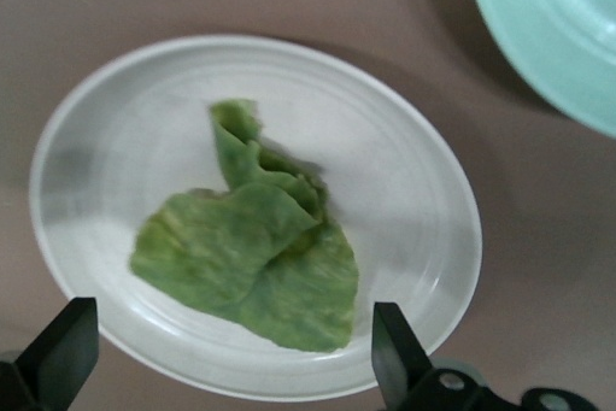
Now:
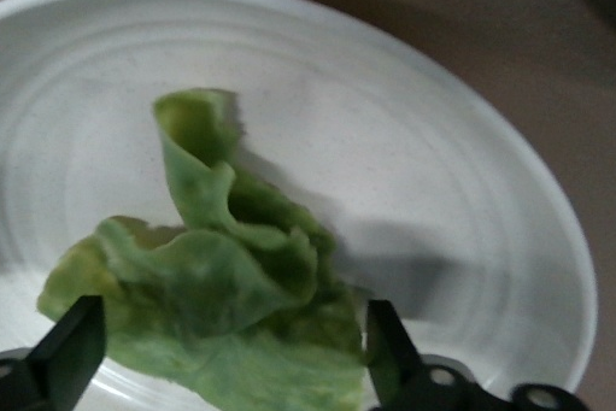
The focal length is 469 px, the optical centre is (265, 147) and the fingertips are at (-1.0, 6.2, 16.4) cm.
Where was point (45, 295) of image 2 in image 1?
[133, 253]
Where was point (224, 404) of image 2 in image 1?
[260, 326]
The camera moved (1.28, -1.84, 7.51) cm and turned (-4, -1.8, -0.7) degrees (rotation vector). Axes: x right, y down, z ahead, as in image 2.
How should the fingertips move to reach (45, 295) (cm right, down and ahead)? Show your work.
Match in image 1: (133, 253)
Lens distortion: small
Corrected for the turn = (133, 253) rotated by (4, 1.8, 0.7) degrees = (149, 217)
Shift in x = 149 - 45 = 104 px
Pixels from centre = 149 - 265 = -116 px
Depth = (focal length * move right - pixels from centre * move ahead) / shift = (469 * 1.28 - (-116) * 7.51) / 104 = (600.32 - (-871.16)) / 104 = 1471.48 / 104 = 14.1 cm
Right of the camera = (x - centre x) * depth / focal length = (45 - 265) * 14.1 / 469 = -6.6 cm
Down from the camera = (y - centre y) * depth / focal length = (295 - 147) * 14.1 / 469 = 4.4 cm
Offset = (right, down, depth) - fingertips = (-6.6, 4.4, 14.1) - (-1.0, 6.2, 16.4) = (-5.6, -1.8, -2.3) cm
Would closing now pinch that exact spot? no
